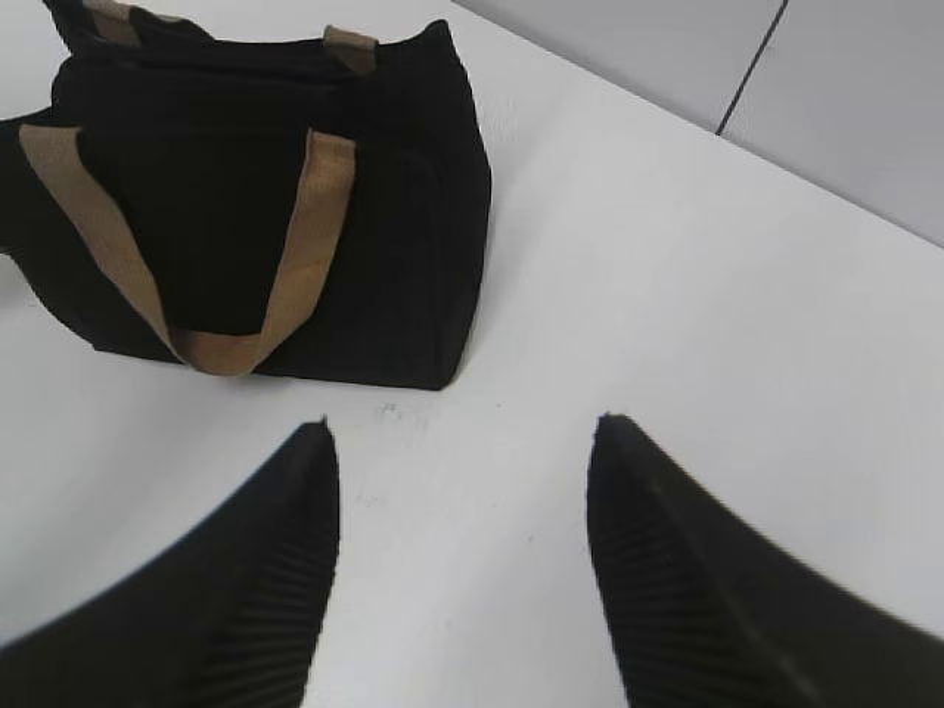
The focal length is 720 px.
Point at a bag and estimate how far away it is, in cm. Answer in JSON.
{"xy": [230, 210], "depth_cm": 36.2}
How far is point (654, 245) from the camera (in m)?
0.50
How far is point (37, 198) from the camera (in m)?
0.35
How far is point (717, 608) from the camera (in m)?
0.07
